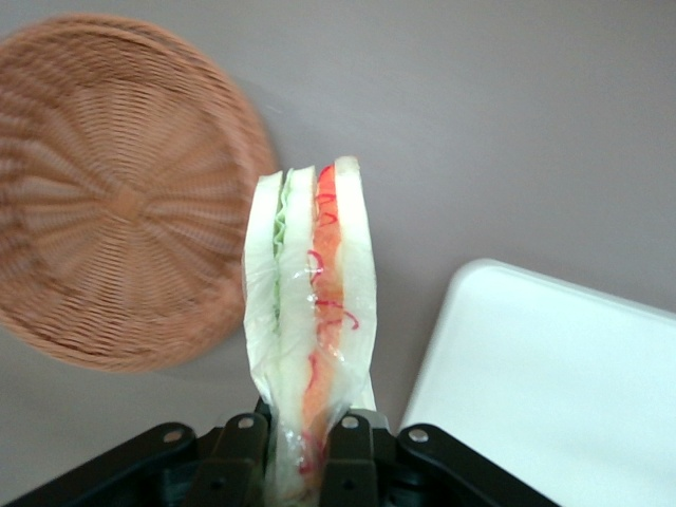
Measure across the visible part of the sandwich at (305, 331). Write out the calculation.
Real size ≈ 4.3 cm
Edge pixels: (245, 331), (375, 331)
Apparent size = 375 - 245 = 130 px
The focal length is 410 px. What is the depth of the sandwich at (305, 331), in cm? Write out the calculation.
Distance from the camera = focal length × real size / apparent size = 410 × 4.3 / 130 = 13.6 cm
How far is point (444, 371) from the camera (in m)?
0.407
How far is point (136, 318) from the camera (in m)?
0.395
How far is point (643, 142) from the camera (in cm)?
37.1
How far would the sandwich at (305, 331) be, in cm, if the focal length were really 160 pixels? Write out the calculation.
Distance from the camera = focal length × real size / apparent size = 160 × 4.3 / 130 = 5.3 cm
